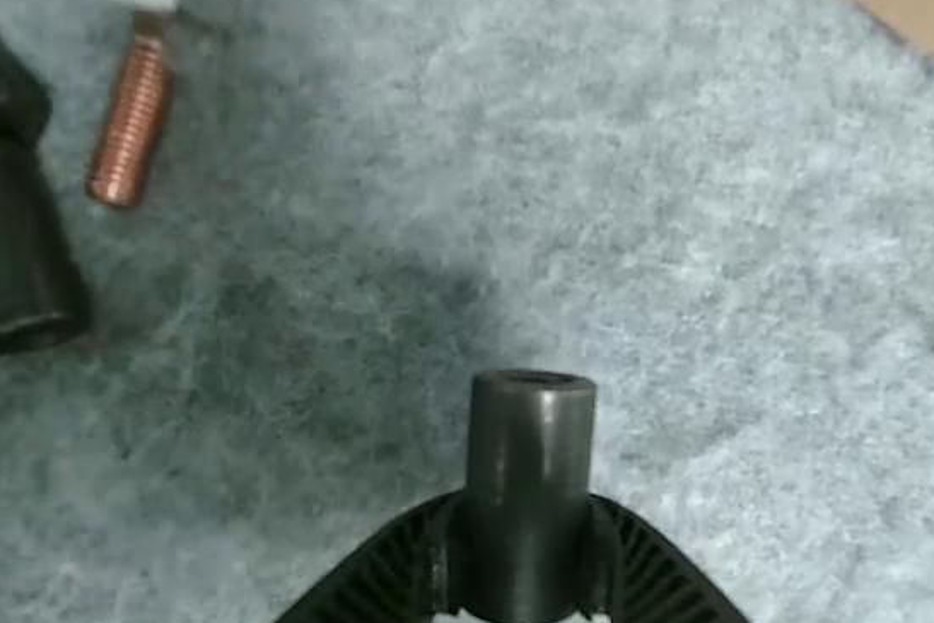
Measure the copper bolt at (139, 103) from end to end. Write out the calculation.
Actual size ≈ 3.6 cm
Opposite edges: (110, 203), (163, 21)
Size in the image = √((163 − 110)² + (203 − 21)²) = 190 px
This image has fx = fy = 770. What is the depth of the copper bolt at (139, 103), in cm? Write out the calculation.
Depth = focal length × actual size ÷ size in the image = 770 × 3.6 ÷ 190 = 14.6 cm
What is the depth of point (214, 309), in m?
0.141
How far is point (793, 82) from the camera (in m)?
0.159
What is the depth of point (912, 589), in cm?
15.3
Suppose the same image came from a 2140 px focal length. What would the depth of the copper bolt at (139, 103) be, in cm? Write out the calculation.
Depth = focal length × actual size ÷ size in the image = 2140 × 3.6 ÷ 190 = 40.5 cm
